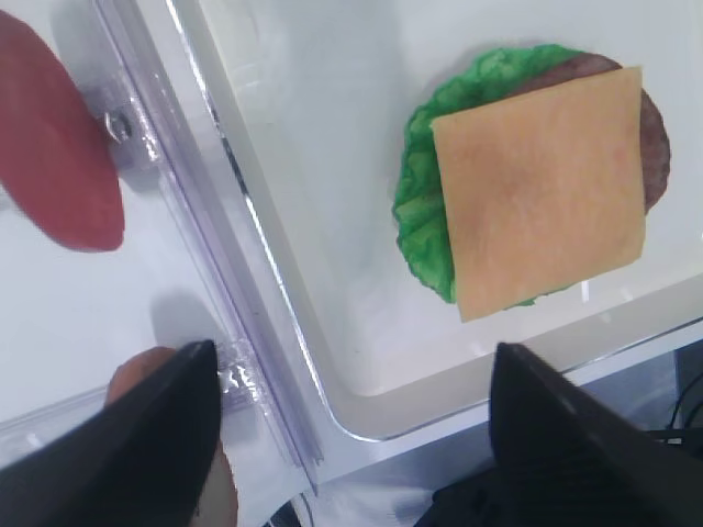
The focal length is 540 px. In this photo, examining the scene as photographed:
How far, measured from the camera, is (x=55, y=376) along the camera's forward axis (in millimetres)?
255

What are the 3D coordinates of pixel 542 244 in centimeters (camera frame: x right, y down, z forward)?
(7.7, 0.2, 21.9)

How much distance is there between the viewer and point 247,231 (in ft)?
0.817

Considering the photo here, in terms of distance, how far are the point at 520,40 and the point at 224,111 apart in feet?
0.444

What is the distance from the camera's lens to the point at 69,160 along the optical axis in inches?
6.50

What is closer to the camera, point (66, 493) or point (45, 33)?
point (66, 493)

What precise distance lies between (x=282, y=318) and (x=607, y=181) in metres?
0.159

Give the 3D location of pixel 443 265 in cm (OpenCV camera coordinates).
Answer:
(4.2, 1.2, 25.2)

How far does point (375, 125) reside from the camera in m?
0.245

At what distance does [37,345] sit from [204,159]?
0.382 ft

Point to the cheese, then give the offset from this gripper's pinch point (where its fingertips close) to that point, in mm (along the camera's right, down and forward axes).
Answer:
(540, 189), offset (72, -48, 90)

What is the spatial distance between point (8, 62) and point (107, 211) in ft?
0.174

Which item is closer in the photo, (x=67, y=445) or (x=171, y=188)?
(x=67, y=445)

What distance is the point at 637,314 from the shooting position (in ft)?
0.987

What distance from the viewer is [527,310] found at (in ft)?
0.964

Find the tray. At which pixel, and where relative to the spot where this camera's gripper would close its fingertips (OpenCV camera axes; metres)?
[330, 286], offset (-0.013, -0.005, 0.147)

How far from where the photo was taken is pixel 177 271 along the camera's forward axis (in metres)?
0.250

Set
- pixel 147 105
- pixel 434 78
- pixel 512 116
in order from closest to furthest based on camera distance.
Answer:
pixel 512 116
pixel 147 105
pixel 434 78

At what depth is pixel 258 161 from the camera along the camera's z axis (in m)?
0.240
